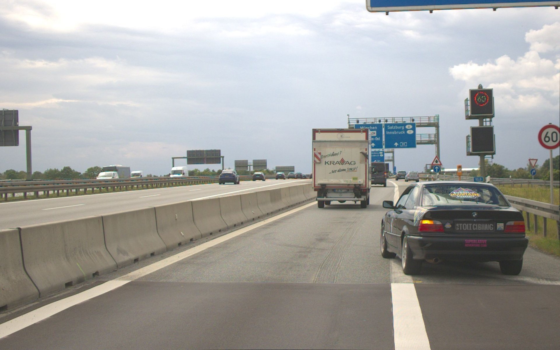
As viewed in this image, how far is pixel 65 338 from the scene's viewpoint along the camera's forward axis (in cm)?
900

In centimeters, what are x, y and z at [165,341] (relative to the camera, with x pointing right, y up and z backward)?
(-100, -150, -891)

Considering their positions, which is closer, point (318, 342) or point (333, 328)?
point (318, 342)

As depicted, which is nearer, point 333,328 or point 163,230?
point 333,328

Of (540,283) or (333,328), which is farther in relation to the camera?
(540,283)

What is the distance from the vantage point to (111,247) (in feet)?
49.3

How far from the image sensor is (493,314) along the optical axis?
420 inches

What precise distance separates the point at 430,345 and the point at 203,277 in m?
5.90

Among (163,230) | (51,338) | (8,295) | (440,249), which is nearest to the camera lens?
(51,338)

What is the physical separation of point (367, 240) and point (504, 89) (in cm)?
4122

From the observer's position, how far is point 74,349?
847 cm

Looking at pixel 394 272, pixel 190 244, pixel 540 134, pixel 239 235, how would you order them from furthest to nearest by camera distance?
1. pixel 540 134
2. pixel 239 235
3. pixel 190 244
4. pixel 394 272

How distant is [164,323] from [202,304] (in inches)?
56.1

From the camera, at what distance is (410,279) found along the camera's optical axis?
13.9 meters

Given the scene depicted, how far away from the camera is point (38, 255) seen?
11921 millimetres

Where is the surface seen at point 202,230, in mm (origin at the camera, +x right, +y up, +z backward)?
(-1621, -1259, -21455)

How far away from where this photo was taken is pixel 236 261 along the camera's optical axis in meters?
16.7

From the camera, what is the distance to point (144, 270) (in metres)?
15.0

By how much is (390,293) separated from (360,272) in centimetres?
256

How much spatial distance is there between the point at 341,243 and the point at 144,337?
11653mm

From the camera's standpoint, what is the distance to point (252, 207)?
29422 millimetres

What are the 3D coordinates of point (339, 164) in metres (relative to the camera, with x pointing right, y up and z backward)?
(2.32, 0.27, -38.11)

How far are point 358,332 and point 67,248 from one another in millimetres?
5101
